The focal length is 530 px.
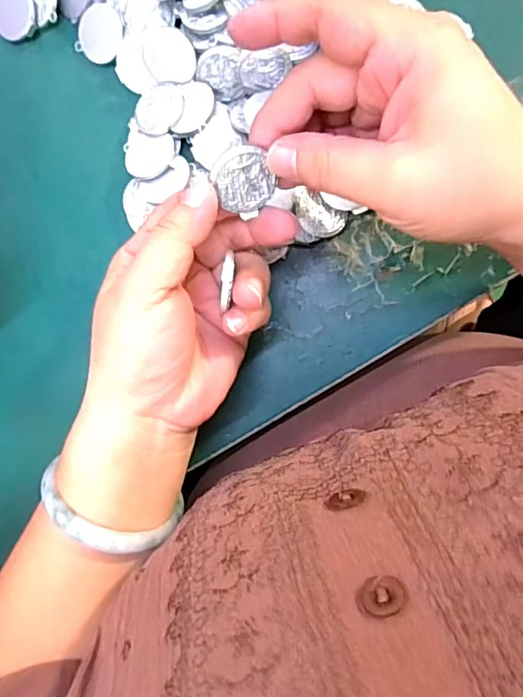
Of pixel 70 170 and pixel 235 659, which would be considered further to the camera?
pixel 70 170

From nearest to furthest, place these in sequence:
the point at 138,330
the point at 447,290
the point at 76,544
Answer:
1. the point at 138,330
2. the point at 76,544
3. the point at 447,290

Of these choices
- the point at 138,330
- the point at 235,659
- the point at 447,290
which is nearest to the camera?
the point at 235,659

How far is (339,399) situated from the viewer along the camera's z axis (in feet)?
1.037

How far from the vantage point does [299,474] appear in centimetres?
21.6

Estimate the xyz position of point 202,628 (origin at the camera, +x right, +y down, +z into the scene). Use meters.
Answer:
(-0.019, 0.090, 0.169)

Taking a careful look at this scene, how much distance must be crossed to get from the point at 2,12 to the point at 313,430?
0.988 feet

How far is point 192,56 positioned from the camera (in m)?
0.277

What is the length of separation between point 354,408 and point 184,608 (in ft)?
0.513

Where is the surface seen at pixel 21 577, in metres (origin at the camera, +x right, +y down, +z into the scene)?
(-0.110, 0.105, 0.240)

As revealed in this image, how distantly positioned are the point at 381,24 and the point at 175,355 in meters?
0.140

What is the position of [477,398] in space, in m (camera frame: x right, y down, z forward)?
(0.085, 0.020, 0.211)

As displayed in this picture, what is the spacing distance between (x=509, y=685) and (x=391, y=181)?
0.153m

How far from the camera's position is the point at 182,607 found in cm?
18.0

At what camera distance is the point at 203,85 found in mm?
281

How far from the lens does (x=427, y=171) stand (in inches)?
7.17

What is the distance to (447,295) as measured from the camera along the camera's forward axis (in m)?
0.283

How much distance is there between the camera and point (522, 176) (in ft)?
0.599

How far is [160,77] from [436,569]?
0.271m

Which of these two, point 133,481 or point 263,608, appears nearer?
point 263,608

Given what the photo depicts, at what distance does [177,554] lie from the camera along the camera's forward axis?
20.5 cm

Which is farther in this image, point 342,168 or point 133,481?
point 133,481

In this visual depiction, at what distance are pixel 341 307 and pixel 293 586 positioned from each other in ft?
0.524
